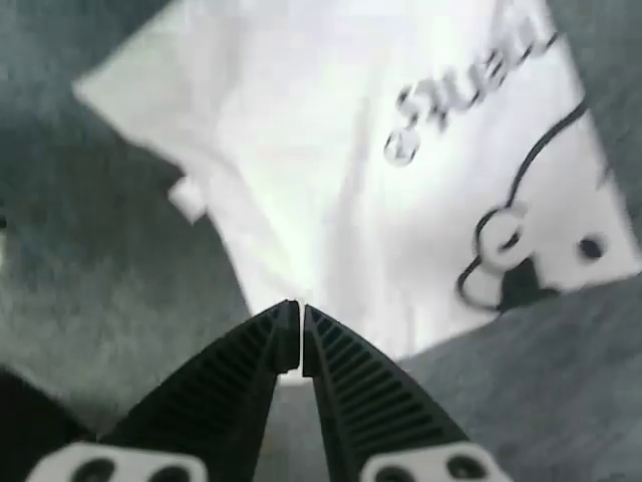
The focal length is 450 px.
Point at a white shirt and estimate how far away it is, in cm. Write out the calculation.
Location: (401, 170)
Edge pixels: (186, 217), (578, 74)
Size in pixels = sqrt((578 - 186)^2 + (217 - 74)^2) = 417 px
Actual size: about 17.4 cm
Distance = focal length * actual size / size in pixels = 450 * 17.4 / 417 = 18.8 cm
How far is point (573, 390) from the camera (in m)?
0.243
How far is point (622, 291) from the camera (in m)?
0.219
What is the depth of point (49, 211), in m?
0.200
